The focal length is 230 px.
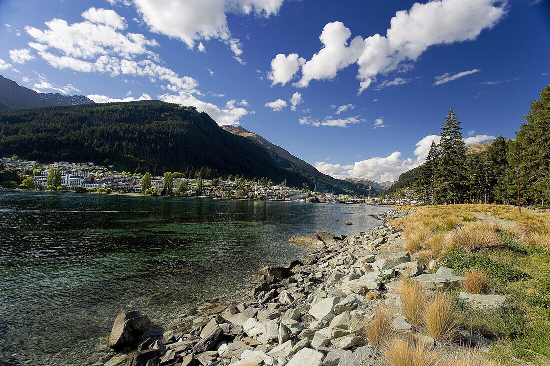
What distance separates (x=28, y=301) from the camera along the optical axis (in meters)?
9.13

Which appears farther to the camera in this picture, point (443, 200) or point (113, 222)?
point (443, 200)

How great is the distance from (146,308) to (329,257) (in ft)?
38.1

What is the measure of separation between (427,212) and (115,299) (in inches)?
1127

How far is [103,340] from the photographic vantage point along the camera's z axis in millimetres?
7066

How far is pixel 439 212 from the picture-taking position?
23.5 metres

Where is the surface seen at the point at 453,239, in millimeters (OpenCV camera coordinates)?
(6978, 2206, 8969)

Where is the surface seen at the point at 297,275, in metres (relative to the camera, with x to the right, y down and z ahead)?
(1.24, 5.04, 12.52)

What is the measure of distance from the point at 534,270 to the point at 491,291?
6.25 ft

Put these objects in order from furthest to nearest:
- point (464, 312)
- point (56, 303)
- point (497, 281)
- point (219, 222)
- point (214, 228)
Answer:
point (219, 222) → point (214, 228) → point (56, 303) → point (497, 281) → point (464, 312)

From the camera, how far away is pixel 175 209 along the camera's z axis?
56844 mm

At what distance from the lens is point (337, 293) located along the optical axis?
6.99 m

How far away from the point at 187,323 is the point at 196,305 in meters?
1.43

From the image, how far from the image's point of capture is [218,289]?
440 inches

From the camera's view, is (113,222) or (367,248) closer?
(367,248)

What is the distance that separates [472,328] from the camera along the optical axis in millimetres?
4055

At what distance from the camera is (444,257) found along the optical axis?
8.00 meters

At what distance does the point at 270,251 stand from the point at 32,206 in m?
50.6

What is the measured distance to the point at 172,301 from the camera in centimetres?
964

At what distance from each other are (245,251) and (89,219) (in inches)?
1046

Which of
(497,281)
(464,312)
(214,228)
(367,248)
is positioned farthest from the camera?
(214,228)

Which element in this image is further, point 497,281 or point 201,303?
point 201,303

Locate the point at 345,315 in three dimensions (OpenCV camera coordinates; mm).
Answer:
(1562, 2958, 5109)
